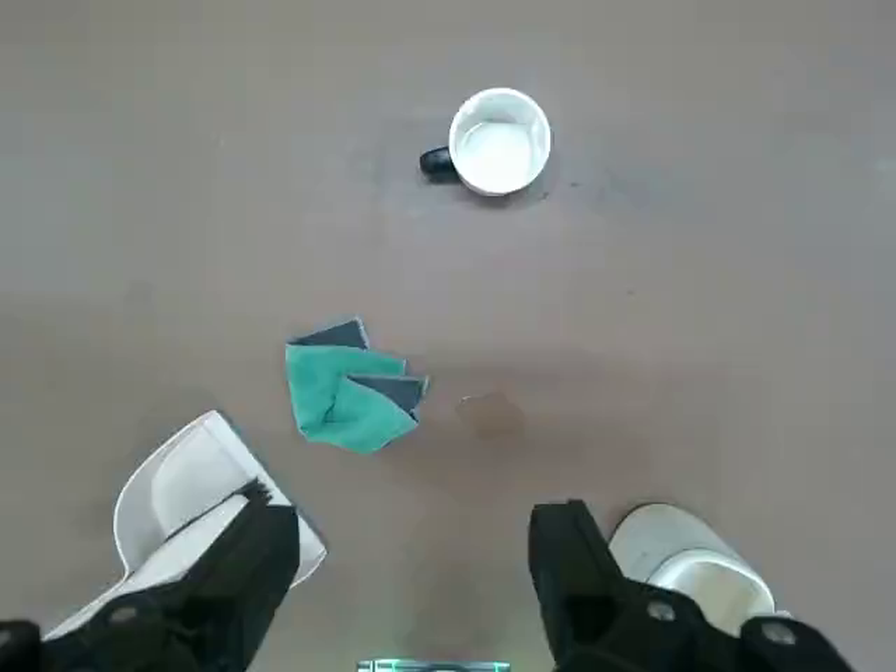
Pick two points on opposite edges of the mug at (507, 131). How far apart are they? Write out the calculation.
Actual size: about 9.7 cm
Opposite edges: (465, 184), (532, 100)
Size in pixels = sqrt((532 - 465)^2 + (184 - 100)^2) = 107 px
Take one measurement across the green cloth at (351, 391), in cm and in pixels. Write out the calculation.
Actual size: about 11.9 cm
Opposite edges: (351, 347), (351, 450)
Size in pixels = 450 - 347 = 103 px
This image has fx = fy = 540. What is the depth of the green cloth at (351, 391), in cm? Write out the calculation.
Distance = focal length * actual size / size in pixels = 540 * 11.9 / 103 = 62.4 cm
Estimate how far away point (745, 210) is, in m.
0.600
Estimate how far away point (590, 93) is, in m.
0.579
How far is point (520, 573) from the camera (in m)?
0.676
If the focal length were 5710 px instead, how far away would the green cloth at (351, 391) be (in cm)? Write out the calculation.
Distance = focal length * actual size / size in pixels = 5710 * 11.9 / 103 = 659.7 cm
